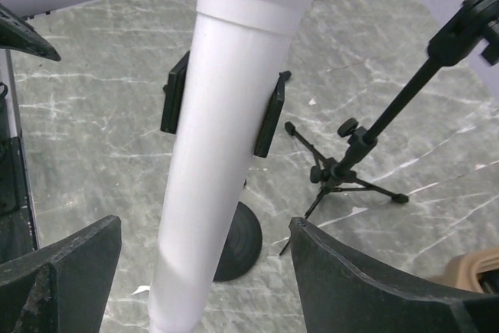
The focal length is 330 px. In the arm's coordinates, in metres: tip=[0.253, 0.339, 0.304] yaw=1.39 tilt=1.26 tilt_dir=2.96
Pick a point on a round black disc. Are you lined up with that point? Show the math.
Round black disc: at (242, 246)
Where the gripper would land if lowered vertically: (203, 223)
Offset right in the picture ≈ 0.034 m
Offset up in the picture ≈ 0.045 m (as if seen from straight overhead; perspective puts the point's pixel below the landing spot)
Picture right, in the arm's axes = (cos(yaw), sin(yaw)) = (cos(1.39), sin(1.39)) = (0.180, 0.984)
Picture up, in the arm's axes = (-sin(yaw), cos(yaw)) = (-0.984, 0.180)
Move = offset right * picture right + offset up * picture up = 0.034 * (0.180, 0.984) + 0.045 * (-0.984, 0.180) = (-0.038, 0.042) m
New position = tip + move = (0.253, 0.339) + (-0.038, 0.042) = (0.215, 0.381) m
Distance to move = sqrt((-0.038)^2 + 0.042^2) = 0.057 m
Lined up (within 0.02 m)? 0.057 >= 0.02, so no
